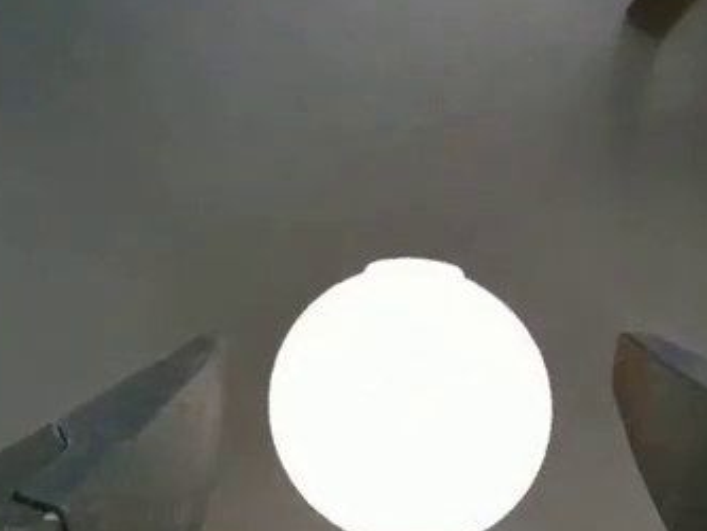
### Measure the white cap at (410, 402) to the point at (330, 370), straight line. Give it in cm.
1.4

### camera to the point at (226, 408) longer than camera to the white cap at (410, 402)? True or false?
true

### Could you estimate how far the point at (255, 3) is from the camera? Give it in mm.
184

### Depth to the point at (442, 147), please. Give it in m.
0.178

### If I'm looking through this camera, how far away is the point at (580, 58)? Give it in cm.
17.3

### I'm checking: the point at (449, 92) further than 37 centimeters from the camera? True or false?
false

